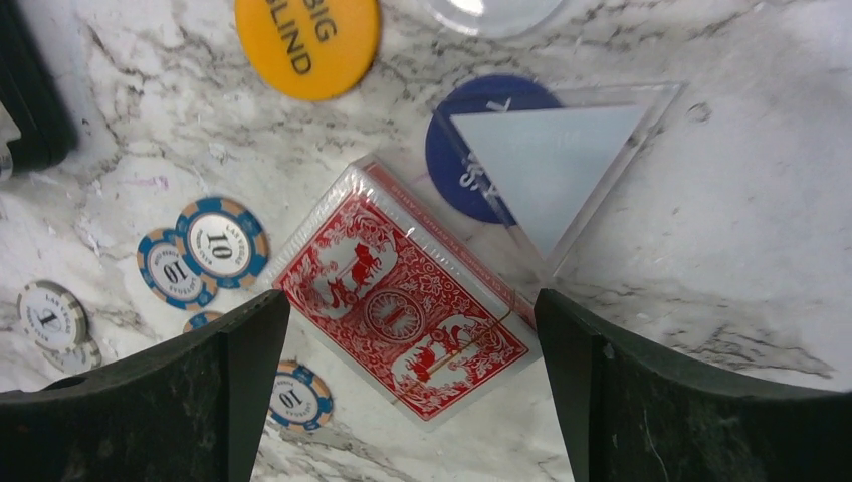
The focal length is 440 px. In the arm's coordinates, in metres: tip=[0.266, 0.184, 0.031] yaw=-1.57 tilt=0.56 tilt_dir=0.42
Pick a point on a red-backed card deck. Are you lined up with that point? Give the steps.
Red-backed card deck: pixel (421, 320)
Going straight down, the gripper lands at: (413, 299)
Offset right in the picture ≈ 0.003 m
Offset up in the picture ≈ -0.007 m
Picture right, in the arm's axes = (cos(yaw), sin(yaw)) = (cos(-1.57), sin(-1.57)) = (0.001, -1.000)
Picture up, in the arm's axes = (-sin(yaw), cos(yaw)) = (1.000, 0.001)
Move = offset right × picture right + offset up × picture up = 0.003 × (0.001, -1.000) + (-0.007) × (1.000, 0.001) = (-0.007, -0.003) m
Goal = tip + move = (0.266, 0.184) + (-0.007, -0.003) = (0.259, 0.181) m
Distance to move = √((-0.007)² + (-0.003)²) = 0.008 m
Lined up (within 0.02 m)? 0.008 < 0.02, so yes
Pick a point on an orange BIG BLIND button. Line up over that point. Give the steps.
Orange BIG BLIND button: pixel (308, 39)
Going straight down, the gripper lands at: (413, 299)
Offset right in the picture ≈ -0.037 m
Offset up in the picture ≈ 0.082 m
Picture right, in the arm's axes = (cos(yaw), sin(yaw)) = (cos(-1.57), sin(-1.57)) = (0.001, -1.000)
Picture up, in the arm's axes = (-sin(yaw), cos(yaw)) = (1.000, 0.001)
Move = offset right × picture right + offset up × picture up = -0.037 × (0.001, -1.000) + 0.082 × (1.000, 0.001) = (0.082, 0.037) m
Goal = tip + move = (0.266, 0.184) + (0.082, 0.037) = (0.348, 0.221) m
Distance to move = √(0.082² + 0.037²) = 0.090 m
Lined up already (within 0.02 m)? 0.090 ≥ 0.02, so no
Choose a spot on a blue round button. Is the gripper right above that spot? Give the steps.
Blue round button: pixel (501, 92)
Going straight down, the gripper lands at: (413, 299)
Offset right in the picture ≈ 0.025 m
Offset up in the picture ≈ 0.066 m
Picture right, in the arm's axes = (cos(yaw), sin(yaw)) = (cos(-1.57), sin(-1.57)) = (0.001, -1.000)
Picture up, in the arm's axes = (-sin(yaw), cos(yaw)) = (1.000, 0.001)
Move = offset right × picture right + offset up × picture up = 0.025 × (0.001, -1.000) + 0.066 × (1.000, 0.001) = (0.066, -0.025) m
Goal = tip + move = (0.266, 0.184) + (0.066, -0.025) = (0.332, 0.159) m
Distance to move = √(0.066² + (-0.025)²) = 0.071 m
Lined up (within 0.02 m)? 0.071 ≥ 0.02, so no
